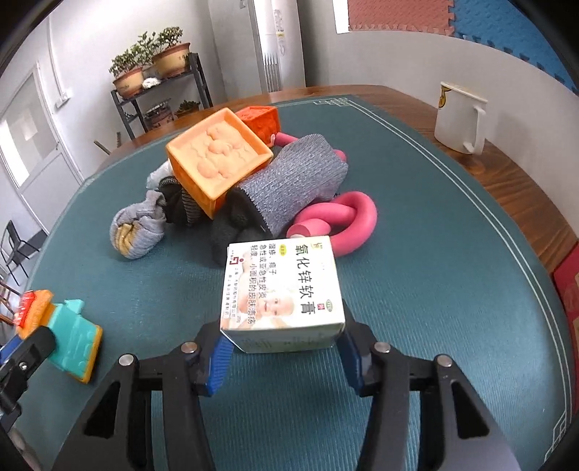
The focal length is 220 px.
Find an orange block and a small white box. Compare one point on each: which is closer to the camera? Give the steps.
Orange block: pixel (217, 163), depth ≈ 12.9 cm
Small white box: pixel (282, 294), depth ≈ 9.1 cm
Depths: 9.1 < 12.9
Closer: small white box
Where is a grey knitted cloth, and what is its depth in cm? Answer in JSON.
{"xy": [300, 181], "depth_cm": 14.1}
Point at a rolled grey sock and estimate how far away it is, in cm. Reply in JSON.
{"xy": [134, 232], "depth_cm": 16.3}
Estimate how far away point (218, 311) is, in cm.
13.9
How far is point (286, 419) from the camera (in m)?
0.092
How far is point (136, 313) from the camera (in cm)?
14.4
